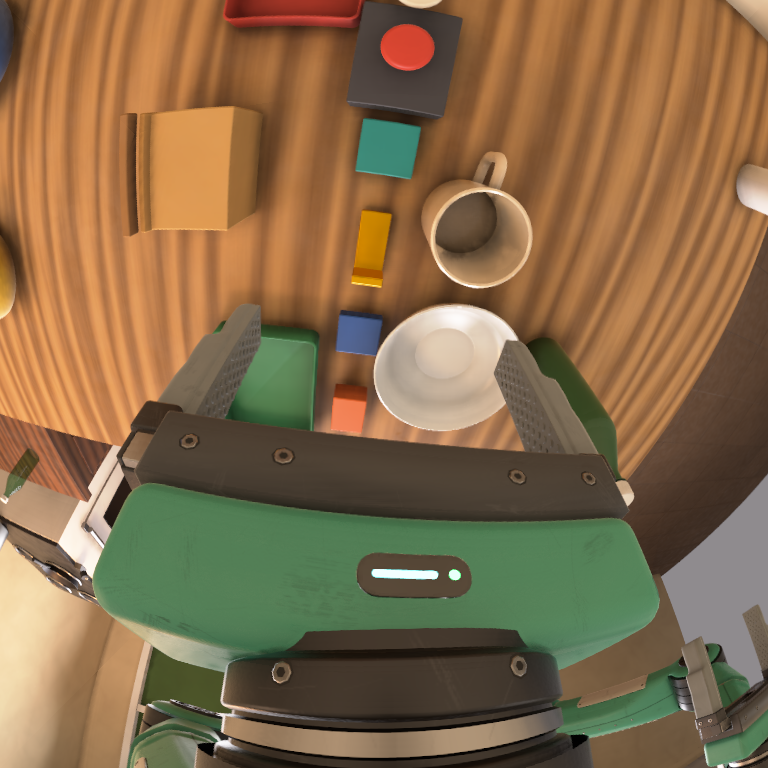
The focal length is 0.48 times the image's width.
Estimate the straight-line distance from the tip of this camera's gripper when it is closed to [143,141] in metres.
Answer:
0.31

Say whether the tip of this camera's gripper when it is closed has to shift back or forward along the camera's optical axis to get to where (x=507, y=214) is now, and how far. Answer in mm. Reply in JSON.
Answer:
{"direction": "forward", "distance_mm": 177}

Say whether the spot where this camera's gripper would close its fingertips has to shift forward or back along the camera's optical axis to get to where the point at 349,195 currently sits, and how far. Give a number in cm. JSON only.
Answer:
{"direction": "forward", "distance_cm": 20.8}

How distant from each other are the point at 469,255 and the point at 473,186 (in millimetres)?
116

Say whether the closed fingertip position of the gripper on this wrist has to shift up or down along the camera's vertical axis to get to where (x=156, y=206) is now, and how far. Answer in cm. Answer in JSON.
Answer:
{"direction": "up", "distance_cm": 15.4}

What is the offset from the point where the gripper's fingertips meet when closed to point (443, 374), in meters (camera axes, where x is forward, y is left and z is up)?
(0.346, -0.083, -0.007)

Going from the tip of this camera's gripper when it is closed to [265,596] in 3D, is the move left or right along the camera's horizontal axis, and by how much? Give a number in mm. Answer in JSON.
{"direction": "left", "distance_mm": 18}

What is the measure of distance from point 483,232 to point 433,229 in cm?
12.3

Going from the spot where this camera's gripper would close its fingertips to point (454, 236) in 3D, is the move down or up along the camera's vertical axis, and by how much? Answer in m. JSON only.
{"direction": "up", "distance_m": 0.150}

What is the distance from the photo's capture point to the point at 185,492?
6.0 centimetres

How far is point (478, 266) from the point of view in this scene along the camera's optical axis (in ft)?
1.21

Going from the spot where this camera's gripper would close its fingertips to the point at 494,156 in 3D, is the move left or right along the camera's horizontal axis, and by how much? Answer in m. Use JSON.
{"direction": "right", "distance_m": 0.102}

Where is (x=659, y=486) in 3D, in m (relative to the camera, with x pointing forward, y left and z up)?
(2.209, -2.117, -0.788)

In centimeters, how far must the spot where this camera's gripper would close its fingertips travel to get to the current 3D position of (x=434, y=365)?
34.4

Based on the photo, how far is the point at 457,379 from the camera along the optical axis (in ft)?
1.68

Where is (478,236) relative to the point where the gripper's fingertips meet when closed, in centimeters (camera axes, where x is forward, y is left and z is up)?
(23.1, -11.0, 15.1)

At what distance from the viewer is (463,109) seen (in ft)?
1.02

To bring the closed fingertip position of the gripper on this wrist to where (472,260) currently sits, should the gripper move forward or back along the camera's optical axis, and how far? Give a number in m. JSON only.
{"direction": "forward", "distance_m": 0.221}

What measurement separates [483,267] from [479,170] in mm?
105

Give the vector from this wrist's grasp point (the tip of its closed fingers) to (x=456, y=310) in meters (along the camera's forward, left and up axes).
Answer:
(0.275, -0.089, 0.070)
